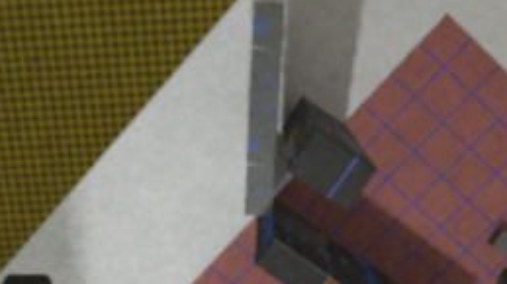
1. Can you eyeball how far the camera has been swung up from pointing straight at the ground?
13°
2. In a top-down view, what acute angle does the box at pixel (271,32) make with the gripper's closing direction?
86°
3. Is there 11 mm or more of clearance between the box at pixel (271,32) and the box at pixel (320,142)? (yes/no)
No
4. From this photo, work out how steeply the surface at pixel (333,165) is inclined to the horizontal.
0°
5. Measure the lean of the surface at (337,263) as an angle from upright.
0°
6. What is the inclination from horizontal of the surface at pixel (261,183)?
0°
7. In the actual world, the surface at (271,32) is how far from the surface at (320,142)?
105 mm
